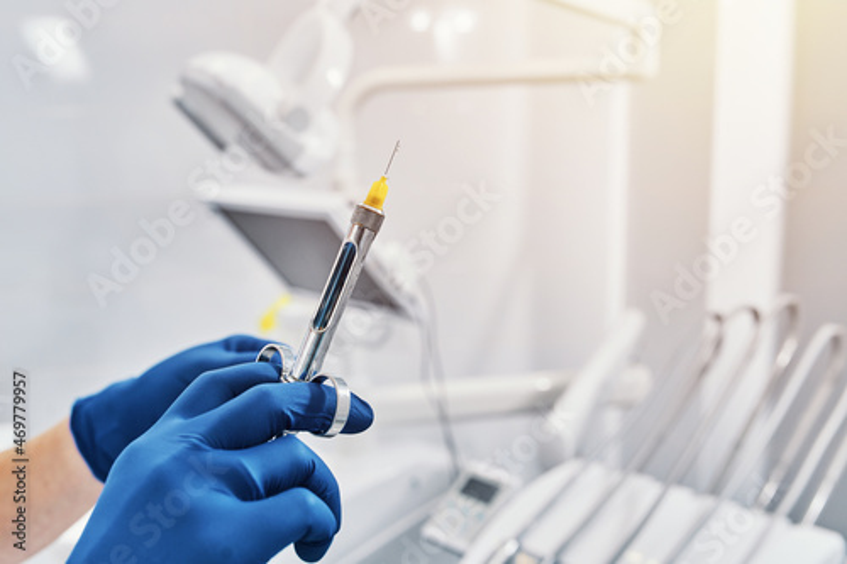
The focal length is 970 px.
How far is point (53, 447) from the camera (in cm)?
50.4
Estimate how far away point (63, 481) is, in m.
0.500
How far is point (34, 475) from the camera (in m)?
0.493
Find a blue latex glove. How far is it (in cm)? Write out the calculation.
Location: (146, 398)
Edge pixels: (77, 446), (254, 337)
Apparent size = √((254 - 77)² + (446 - 337)²) = 208 px
Actual size ≈ 10.5 cm
Depth = focal length × actual size / apparent size = 970 × 10.5 / 208 = 49.0 cm
